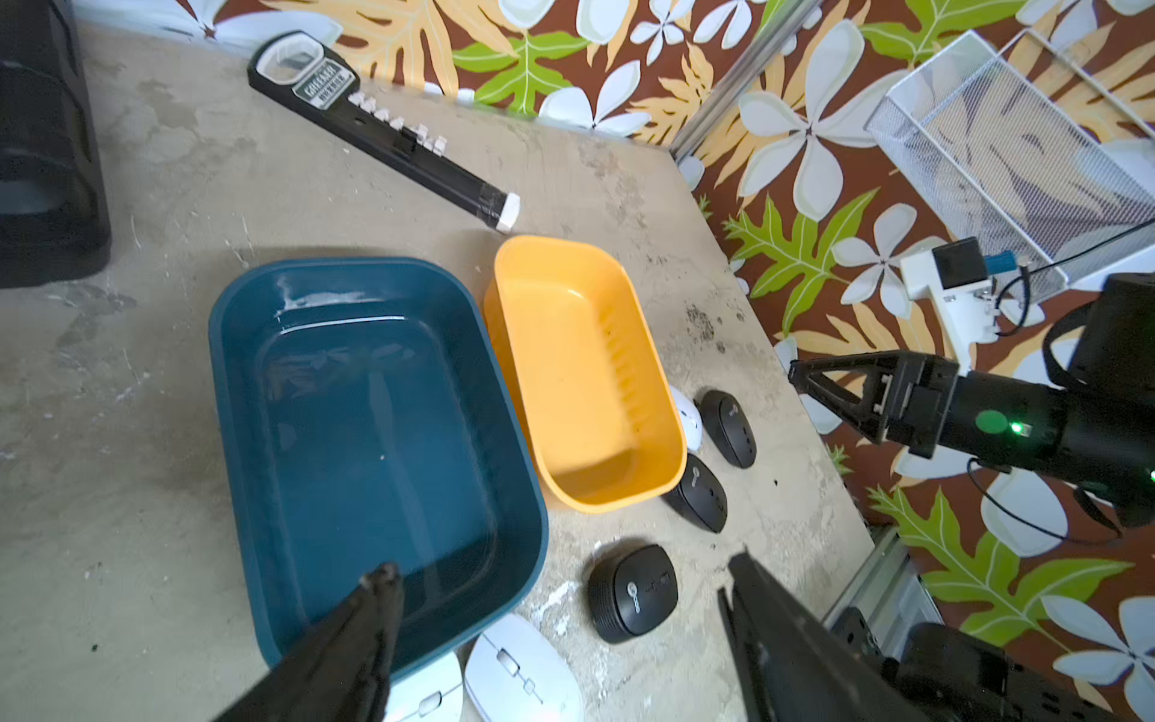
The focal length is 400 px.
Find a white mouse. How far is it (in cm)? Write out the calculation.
Position in the image: (519, 678)
Edges: (465, 667), (568, 667)
Size in the image = 568 - 465 = 103 px
Real size ≈ 7.1 cm
Distance from the camera = focal length · real size / size in the image = 400 · 7.1 / 103 = 27.6 cm
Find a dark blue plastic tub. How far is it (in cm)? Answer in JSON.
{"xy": [379, 457], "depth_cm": 30.0}
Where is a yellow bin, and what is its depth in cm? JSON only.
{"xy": [575, 352], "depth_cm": 44.0}
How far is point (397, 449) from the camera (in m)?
0.31
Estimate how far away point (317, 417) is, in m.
0.29
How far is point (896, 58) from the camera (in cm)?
56.4
